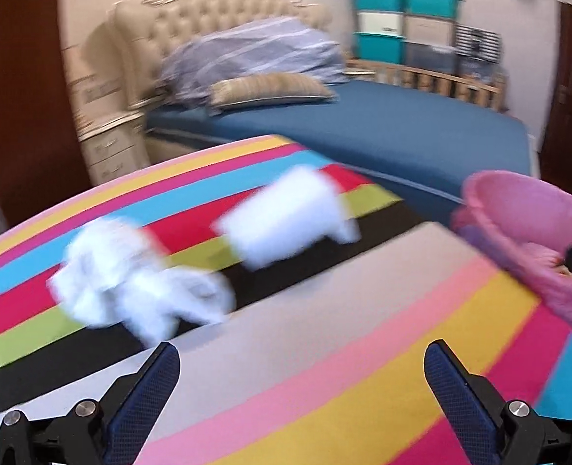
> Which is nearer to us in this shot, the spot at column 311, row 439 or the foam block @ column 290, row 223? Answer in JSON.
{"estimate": "spot at column 311, row 439"}
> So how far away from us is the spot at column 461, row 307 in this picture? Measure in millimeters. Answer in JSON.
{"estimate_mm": 183}
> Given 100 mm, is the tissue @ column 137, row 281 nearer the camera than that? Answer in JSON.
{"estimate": false}
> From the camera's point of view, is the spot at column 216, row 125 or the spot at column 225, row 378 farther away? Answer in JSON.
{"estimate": "spot at column 216, row 125"}
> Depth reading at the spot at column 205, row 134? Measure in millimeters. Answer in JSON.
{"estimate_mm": 1287}
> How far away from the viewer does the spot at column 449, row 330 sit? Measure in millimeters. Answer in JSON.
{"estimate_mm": 168}
